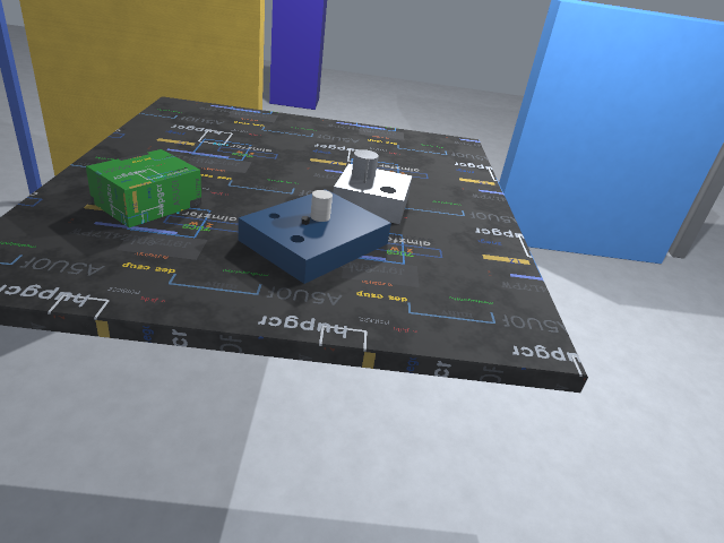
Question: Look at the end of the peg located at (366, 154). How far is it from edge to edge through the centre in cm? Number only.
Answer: 4.3

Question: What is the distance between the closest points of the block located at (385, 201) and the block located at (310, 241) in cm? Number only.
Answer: 0.9

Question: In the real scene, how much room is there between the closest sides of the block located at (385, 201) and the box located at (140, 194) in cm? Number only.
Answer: 21.5

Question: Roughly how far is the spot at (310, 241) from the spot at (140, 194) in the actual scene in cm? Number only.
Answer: 26.3

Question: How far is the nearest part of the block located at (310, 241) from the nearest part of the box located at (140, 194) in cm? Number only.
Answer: 12.6

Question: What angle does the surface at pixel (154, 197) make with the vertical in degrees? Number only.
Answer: 0

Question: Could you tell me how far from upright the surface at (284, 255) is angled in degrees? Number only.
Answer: 1

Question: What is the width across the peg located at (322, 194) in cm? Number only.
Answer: 3.0

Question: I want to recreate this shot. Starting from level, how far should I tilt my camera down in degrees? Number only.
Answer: 33

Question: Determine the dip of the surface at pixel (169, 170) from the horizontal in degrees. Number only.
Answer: 0

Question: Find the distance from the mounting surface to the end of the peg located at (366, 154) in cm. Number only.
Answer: 3.8

